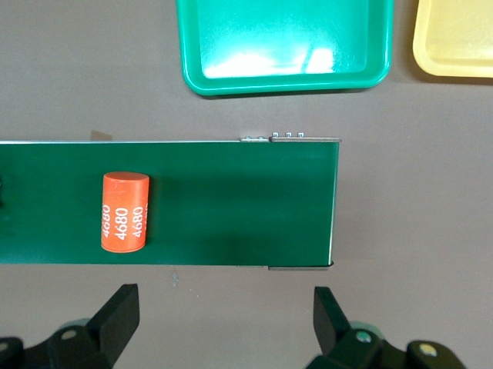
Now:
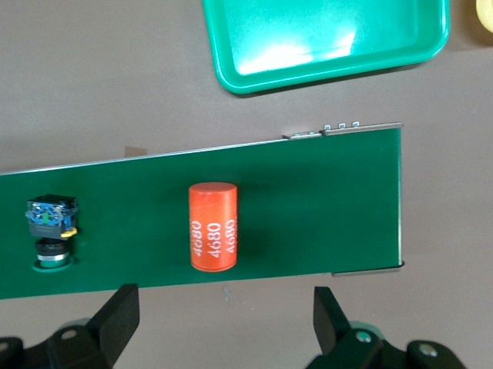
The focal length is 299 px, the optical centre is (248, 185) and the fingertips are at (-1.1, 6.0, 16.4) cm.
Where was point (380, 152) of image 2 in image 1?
[318, 162]
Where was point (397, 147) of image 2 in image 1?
[335, 160]
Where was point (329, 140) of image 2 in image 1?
[273, 146]
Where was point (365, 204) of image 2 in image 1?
[301, 207]
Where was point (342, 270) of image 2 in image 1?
[275, 263]
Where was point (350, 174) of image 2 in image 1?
[289, 179]
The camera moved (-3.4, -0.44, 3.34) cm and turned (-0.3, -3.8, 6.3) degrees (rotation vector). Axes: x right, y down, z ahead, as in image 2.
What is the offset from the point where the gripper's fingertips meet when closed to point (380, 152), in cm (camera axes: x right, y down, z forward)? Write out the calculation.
In image 1: (318, 162)
Lens distortion: small
Corrected for the turn = (318, 162) rotated by (0.3, 3.8, -6.3) degrees = (336, 151)
Parallax in x = 336 - 380 = -44 px
Pixels from centre = 336 - 248 = 88 px
Depth = (focal length × move right - pixels from centre × move ahead) / parallax = (299 × (-3.4) - 88 × 3.34) / (-44) = (-1016.6 - 293.92) / (-44) = -1310.52 / (-44) = 29.8 cm
Right of the camera = (x - centre x) × depth / focal length = (380 - 248) × 29.8 / 299 = 13.2 cm
Down from the camera = (y - centre y) × depth / focal length = (152 - 185) × 29.8 / 299 = -3.3 cm
From the fingertips = (right, down, depth) - fingertips = (13.2, -3.3, 29.8) - (-1.1, 6.0, 16.4) = (14.3, -9.3, 13.4) cm
Between the fingers? no
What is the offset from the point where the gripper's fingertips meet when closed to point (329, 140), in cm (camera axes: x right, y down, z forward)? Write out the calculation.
In image 1: (273, 146)
Lens distortion: small
Corrected for the turn = (273, 146) rotated by (0.3, 3.8, -6.3) degrees = (289, 140)
Parallax in x = 289 - 329 = -40 px
Pixels from centre = 289 - 248 = 41 px
Depth = (focal length × move right - pixels from centre × move ahead) / parallax = (299 × (-3.4) - 41 × 3.34) / (-40) = (-1016.6 - 136.94) / (-40) = -1153.54 / (-40) = 28.8 cm
Right of the camera = (x - centre x) × depth / focal length = (329 - 248) × 28.8 / 299 = 7.8 cm
Down from the camera = (y - centre y) × depth / focal length = (140 - 185) × 28.8 / 299 = -4.3 cm
From the fingertips = (right, down, depth) - fingertips = (7.8, -4.3, 28.8) - (-1.1, 6.0, 16.4) = (8.9, -10.3, 12.4) cm
Between the fingers? no
